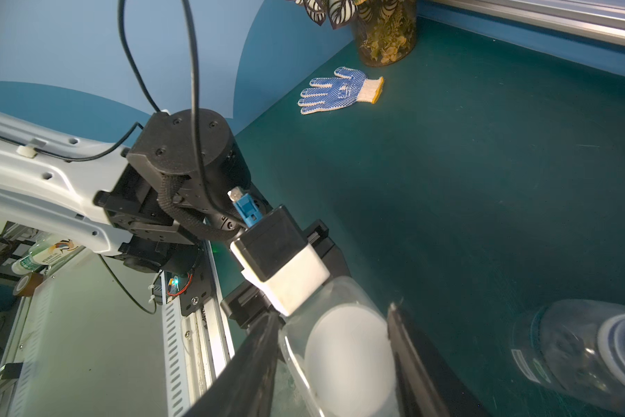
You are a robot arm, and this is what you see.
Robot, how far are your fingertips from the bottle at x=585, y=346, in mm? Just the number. 181
